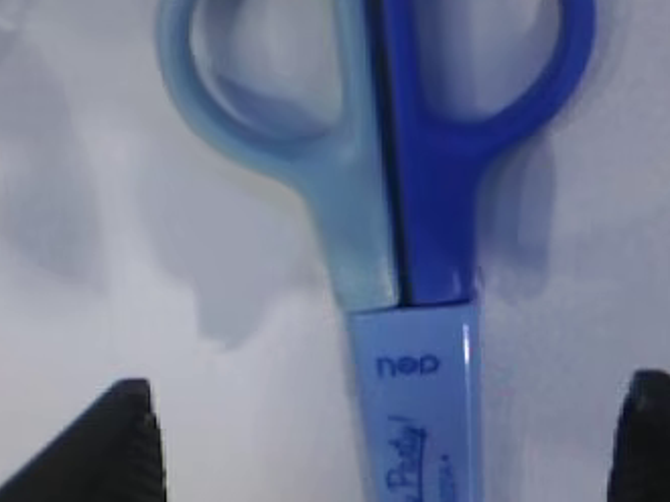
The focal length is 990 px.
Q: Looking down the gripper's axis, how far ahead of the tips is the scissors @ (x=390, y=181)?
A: 0.8 inches
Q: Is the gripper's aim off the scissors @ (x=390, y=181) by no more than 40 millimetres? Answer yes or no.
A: Yes
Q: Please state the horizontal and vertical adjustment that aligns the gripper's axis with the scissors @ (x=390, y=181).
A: Right by 0.1 inches and up by 0.8 inches
